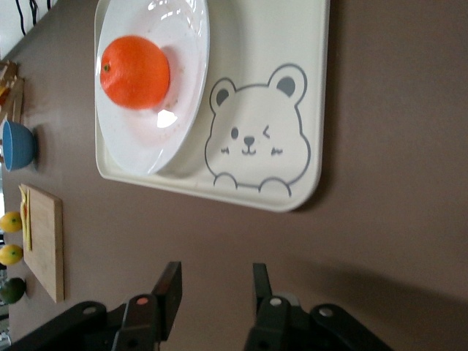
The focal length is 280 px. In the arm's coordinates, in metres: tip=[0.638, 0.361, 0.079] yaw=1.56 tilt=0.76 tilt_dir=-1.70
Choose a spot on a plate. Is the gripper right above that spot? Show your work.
Plate: at (142, 138)
Going straight down, the gripper lands at: (293, 248)
Offset right in the image ≈ -0.221 m
Offset up in the image ≈ 0.104 m
Image right, in the arm's axes = (cos(yaw), sin(yaw)) = (cos(1.56), sin(1.56)) = (0.011, 1.000)
Image up, in the arm's axes = (-sin(yaw), cos(yaw)) = (-1.000, 0.011)
Move = offset right · image right + offset up · image up = -0.221 · (0.011, 1.000) + 0.104 · (-1.000, 0.011) = (-0.106, -0.220) m
New position = tip + move = (0.638, 0.361) + (-0.106, -0.220) = (0.532, 0.141) m
Length of the move = √((-0.106)² + (-0.220)²) = 0.244 m
Lined up (within 0.02 m)? 0.244 ≥ 0.02, so no
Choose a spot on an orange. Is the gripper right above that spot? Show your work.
Orange: at (134, 77)
Going straight down, the gripper lands at: (293, 248)
Offset right in the image ≈ -0.147 m
Offset up in the image ≈ 0.155 m
Image right, in the arm's axes = (cos(yaw), sin(yaw)) = (cos(1.56), sin(1.56)) = (0.011, 1.000)
Image up, in the arm's axes = (-sin(yaw), cos(yaw)) = (-1.000, 0.011)
Move = offset right · image right + offset up · image up = -0.147 · (0.011, 1.000) + 0.155 · (-1.000, 0.011) = (-0.157, -0.145) m
New position = tip + move = (0.638, 0.361) + (-0.157, -0.145) = (0.481, 0.216) m
Length of the move = √((-0.157)² + (-0.145)²) = 0.214 m
Lined up (within 0.02 m)? 0.214 ≥ 0.02, so no
